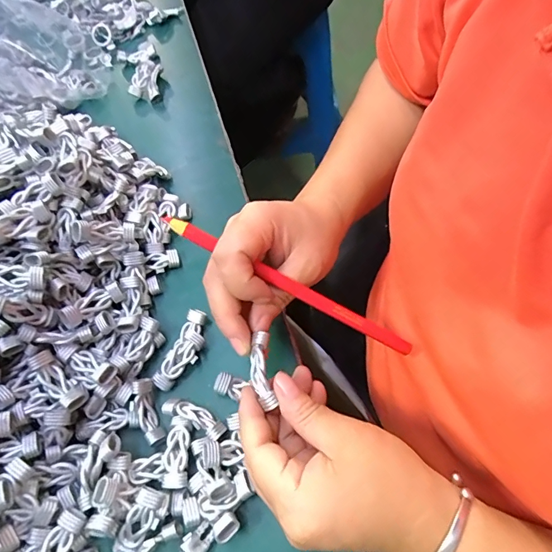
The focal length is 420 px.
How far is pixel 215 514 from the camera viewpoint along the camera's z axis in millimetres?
247

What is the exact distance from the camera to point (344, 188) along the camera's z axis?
0.998 feet

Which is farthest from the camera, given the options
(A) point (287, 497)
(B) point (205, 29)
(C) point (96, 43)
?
(B) point (205, 29)

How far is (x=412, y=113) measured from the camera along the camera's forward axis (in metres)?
0.319

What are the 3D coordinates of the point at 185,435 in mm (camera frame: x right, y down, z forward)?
(-60, 105, 276)

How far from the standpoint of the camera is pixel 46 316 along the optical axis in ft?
0.959

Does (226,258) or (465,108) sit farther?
(226,258)

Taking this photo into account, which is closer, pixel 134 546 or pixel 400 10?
pixel 134 546

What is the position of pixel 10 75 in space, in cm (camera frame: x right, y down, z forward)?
(-27.3, -20.6, 43.7)

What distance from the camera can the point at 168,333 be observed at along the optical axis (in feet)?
1.053

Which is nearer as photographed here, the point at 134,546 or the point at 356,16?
the point at 134,546

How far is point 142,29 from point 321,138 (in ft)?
2.273

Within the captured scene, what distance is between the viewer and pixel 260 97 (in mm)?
790

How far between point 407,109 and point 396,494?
0.266m

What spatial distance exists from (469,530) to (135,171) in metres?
0.342

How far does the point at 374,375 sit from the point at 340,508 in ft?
0.456

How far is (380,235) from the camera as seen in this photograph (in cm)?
39.9

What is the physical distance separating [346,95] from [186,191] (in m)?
1.656

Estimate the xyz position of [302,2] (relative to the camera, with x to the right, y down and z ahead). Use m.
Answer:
(0.048, -0.496, 0.763)

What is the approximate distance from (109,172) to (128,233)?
0.206 ft

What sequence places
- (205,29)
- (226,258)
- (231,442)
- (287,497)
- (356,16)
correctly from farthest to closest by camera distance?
(356,16) → (205,29) → (231,442) → (226,258) → (287,497)

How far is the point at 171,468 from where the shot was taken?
0.263 meters

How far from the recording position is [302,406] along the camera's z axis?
230mm
